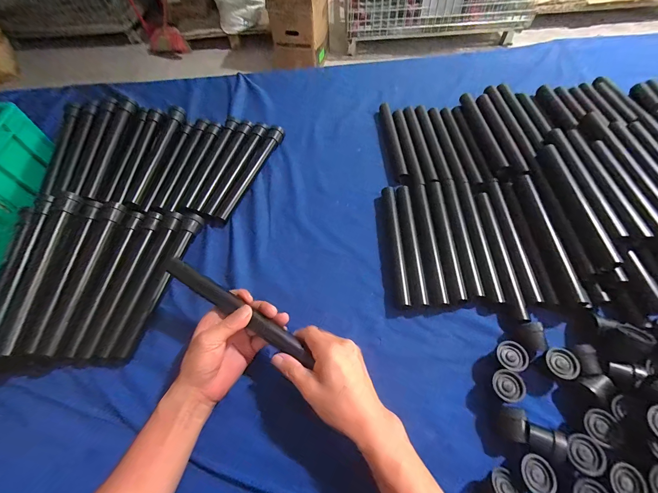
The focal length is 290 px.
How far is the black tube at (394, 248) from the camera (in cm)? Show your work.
Edge pixels: (386, 187), (404, 308)
Physical size ≈ 20.2 cm
Size in the image = √((404 - 386)² + (308 - 187)²) = 122 px
Distance = focal length × physical size / size in the image = 290 × 20.2 / 122 = 48.0 cm
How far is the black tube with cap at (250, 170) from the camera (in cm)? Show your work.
Edge pixels: (280, 127), (219, 221)
Physical size ≈ 22.5 cm
Size in the image = √((280 - 219)² + (221 - 127)²) = 112 px
Distance = focal length × physical size / size in the image = 290 × 22.5 / 112 = 58.3 cm
